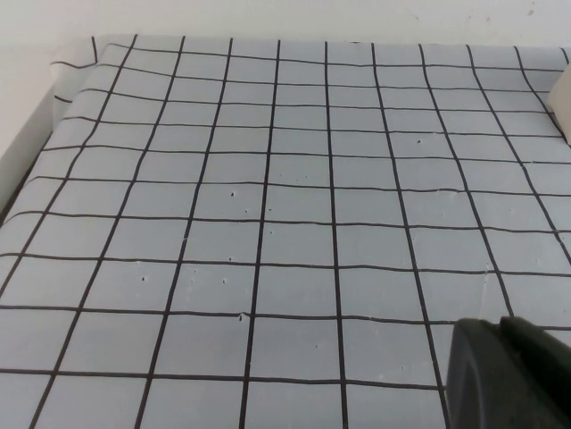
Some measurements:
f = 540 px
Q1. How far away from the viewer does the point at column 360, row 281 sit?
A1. Approximately 0.336 m.

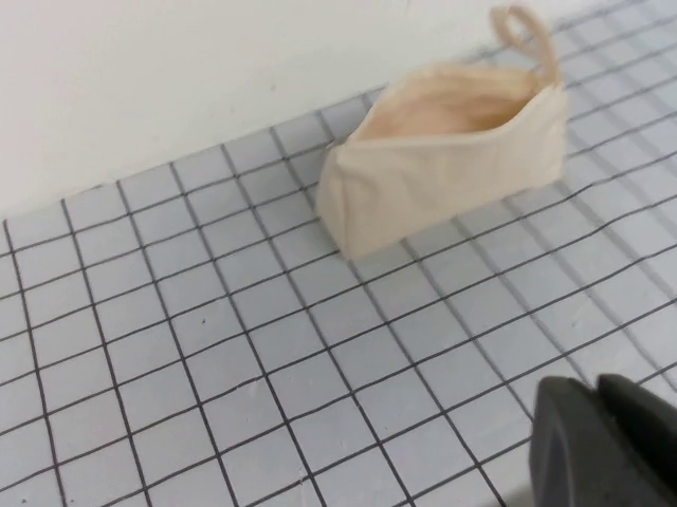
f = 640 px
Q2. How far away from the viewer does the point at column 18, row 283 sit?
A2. Approximately 0.514 m.

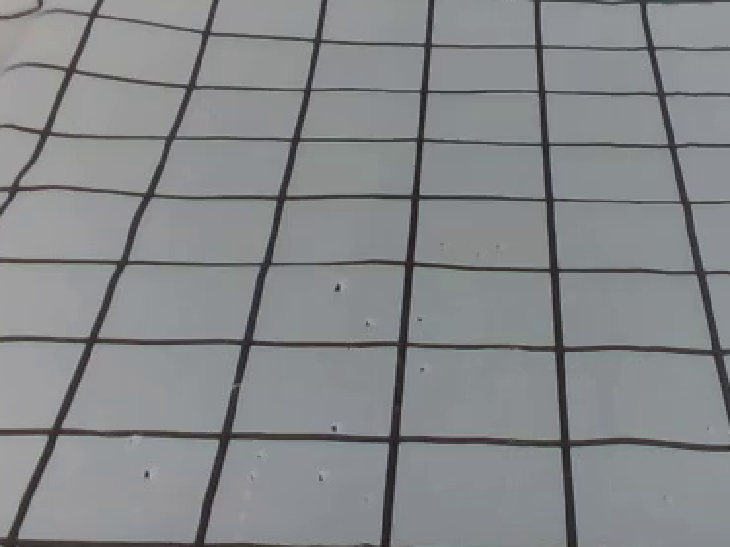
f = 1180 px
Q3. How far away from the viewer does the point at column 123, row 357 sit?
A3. Approximately 0.374 m.

